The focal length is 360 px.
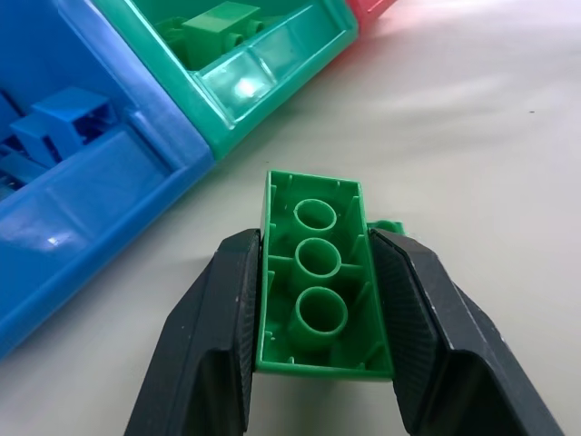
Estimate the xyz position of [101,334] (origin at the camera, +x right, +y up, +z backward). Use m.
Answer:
(-0.056, -0.034, -0.106)

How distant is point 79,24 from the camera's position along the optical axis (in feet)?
0.34

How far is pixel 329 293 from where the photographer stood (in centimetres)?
8.1

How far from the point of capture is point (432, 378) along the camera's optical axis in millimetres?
60

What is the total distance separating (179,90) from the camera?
0.375ft

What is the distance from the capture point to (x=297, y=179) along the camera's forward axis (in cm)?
10.5

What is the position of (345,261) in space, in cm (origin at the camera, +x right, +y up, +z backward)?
(1.5, -1.1, -9.4)

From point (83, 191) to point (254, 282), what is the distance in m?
0.06

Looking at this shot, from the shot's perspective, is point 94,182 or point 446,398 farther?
point 94,182

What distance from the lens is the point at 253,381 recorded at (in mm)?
91

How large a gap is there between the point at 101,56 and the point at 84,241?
0.178 ft

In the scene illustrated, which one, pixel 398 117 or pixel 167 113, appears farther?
pixel 398 117

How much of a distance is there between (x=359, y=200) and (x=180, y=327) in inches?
2.31

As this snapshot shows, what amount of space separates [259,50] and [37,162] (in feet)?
0.33

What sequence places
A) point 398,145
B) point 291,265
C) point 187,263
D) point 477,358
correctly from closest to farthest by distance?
point 477,358, point 291,265, point 187,263, point 398,145

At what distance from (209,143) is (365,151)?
0.07 meters

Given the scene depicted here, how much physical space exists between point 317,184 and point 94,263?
65 millimetres

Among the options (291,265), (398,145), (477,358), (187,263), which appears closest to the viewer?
(477,358)

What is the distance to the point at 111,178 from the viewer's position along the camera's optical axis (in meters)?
0.10

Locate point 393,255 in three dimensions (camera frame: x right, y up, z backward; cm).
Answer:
(2.2, -0.8, -7.7)

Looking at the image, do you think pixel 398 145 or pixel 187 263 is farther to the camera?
pixel 398 145

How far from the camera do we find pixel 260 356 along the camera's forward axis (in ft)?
0.23

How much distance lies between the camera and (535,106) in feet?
0.58
